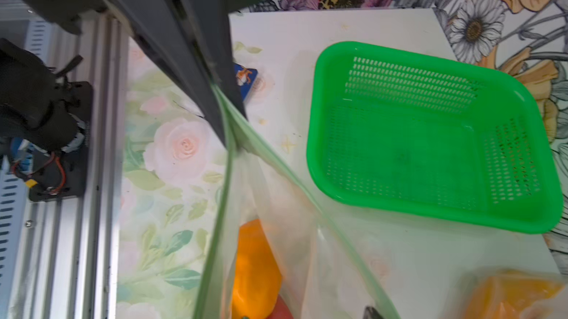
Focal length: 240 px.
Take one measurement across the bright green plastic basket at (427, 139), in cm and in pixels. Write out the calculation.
Actual size ≈ 37.0 cm
Opposite edges: (310, 116), (551, 154)
Size in pixels = √((551 - 310)² + (154 - 116)²) = 244 px
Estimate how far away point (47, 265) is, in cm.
33.4
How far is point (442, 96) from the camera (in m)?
0.443
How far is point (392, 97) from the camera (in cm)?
45.6
